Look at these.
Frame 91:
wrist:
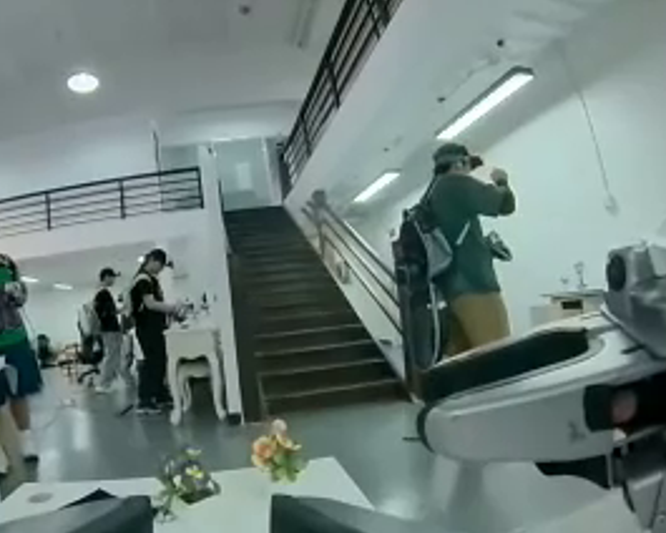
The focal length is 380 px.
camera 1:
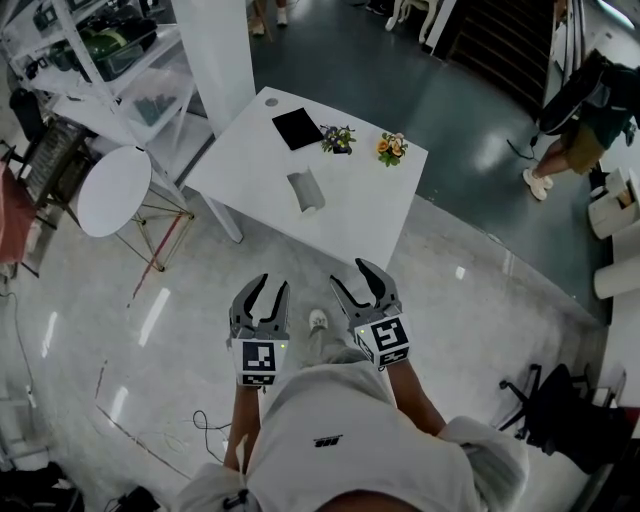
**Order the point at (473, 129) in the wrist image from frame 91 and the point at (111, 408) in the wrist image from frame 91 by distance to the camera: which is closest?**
point at (111, 408) in the wrist image from frame 91

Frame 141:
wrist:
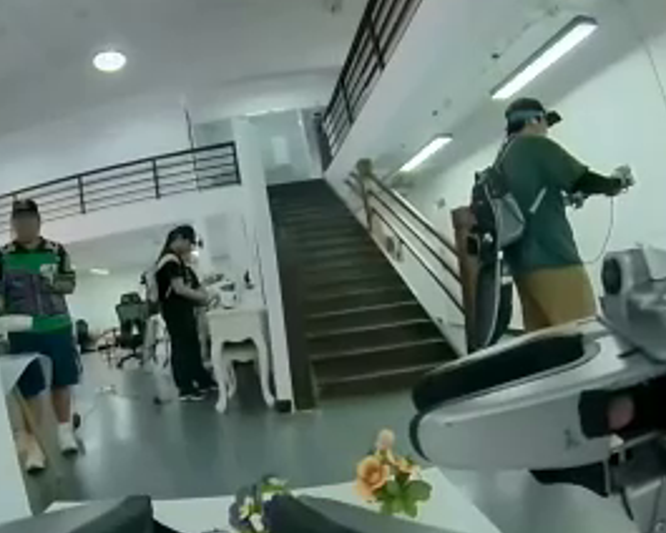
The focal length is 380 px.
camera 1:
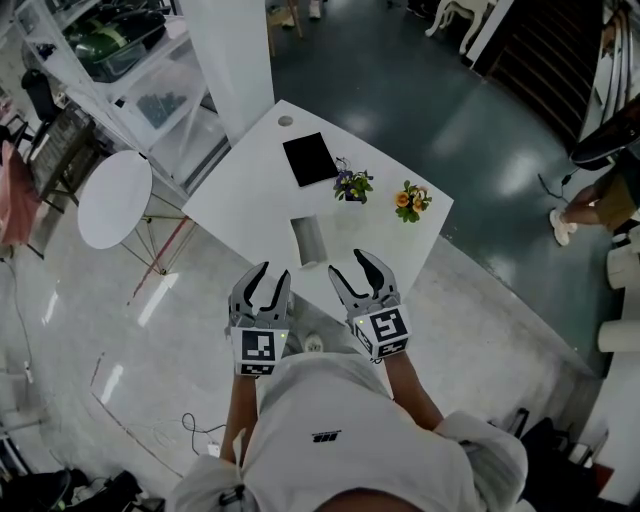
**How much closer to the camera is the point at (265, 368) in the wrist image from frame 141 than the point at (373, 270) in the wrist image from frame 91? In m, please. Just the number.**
1.08

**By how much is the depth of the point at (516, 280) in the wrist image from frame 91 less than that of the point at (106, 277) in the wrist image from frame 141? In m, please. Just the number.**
2.35

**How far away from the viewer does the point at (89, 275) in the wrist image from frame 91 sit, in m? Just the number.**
5.67

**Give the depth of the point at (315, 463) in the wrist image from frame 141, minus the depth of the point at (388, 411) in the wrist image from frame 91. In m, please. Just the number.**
-1.04

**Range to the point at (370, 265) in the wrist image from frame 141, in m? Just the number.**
4.10

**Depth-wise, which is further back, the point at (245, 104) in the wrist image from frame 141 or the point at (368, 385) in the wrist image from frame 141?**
point at (245, 104) in the wrist image from frame 141

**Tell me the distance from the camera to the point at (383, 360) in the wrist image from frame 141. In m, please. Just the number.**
3.05

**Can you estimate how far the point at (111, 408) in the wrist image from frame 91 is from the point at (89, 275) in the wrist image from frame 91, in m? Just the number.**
3.60

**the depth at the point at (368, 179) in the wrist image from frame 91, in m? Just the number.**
5.32

